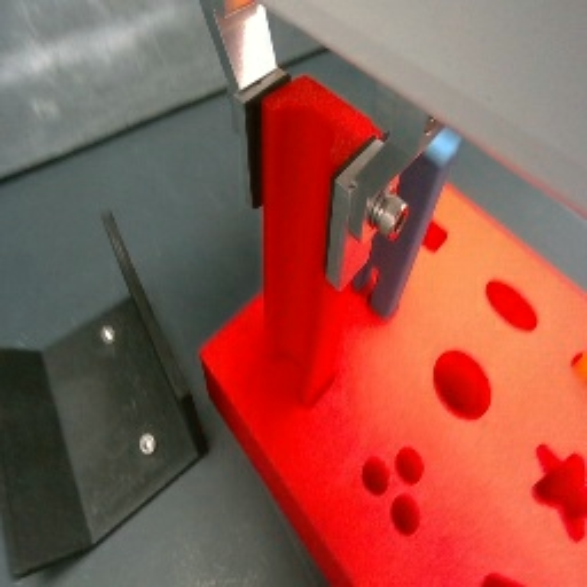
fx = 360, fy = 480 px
The distance between the lens and the point at (x=331, y=560) is 184 mm.
The point at (x=329, y=196) has a depth from the camera of 134 mm.
The depth of the point at (x=471, y=267) is 268 mm.
Of the two, the point at (x=115, y=267) and the point at (x=448, y=434), the one nearest the camera is the point at (x=448, y=434).
The photo places the point at (x=207, y=512) at a depth of 229 mm.
As far as I can tell, the point at (x=409, y=251) is 196 mm from the camera.
The 3D distance between the point at (x=471, y=267) and the point at (x=331, y=560) comes to 186 mm.
